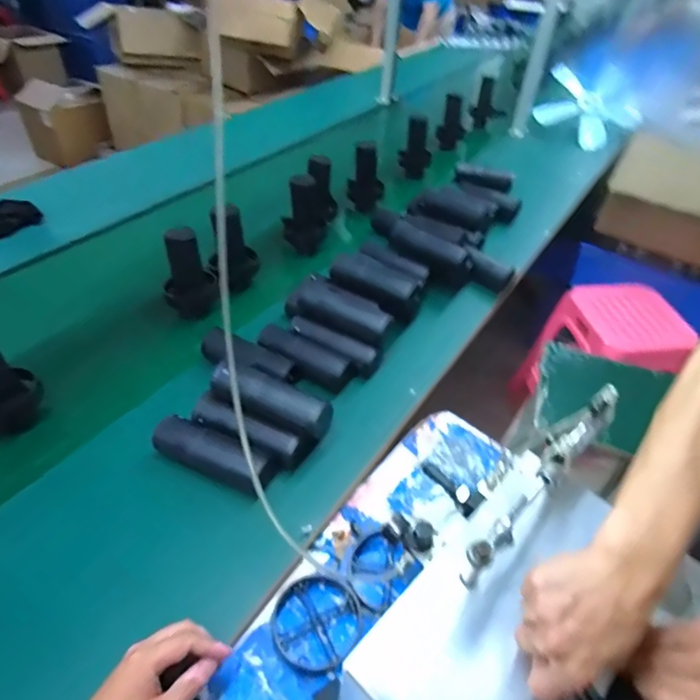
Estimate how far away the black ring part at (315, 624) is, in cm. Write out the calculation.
Edge pixels: (317, 573), (317, 675)
Actual span ≈ 11.5 cm
Span in the image = 675 - 573 = 102 px
Focal length ≈ 500 px
Depth = focal length * actual span / span in the image = 500 * 11.5 / 102 = 56.4 cm
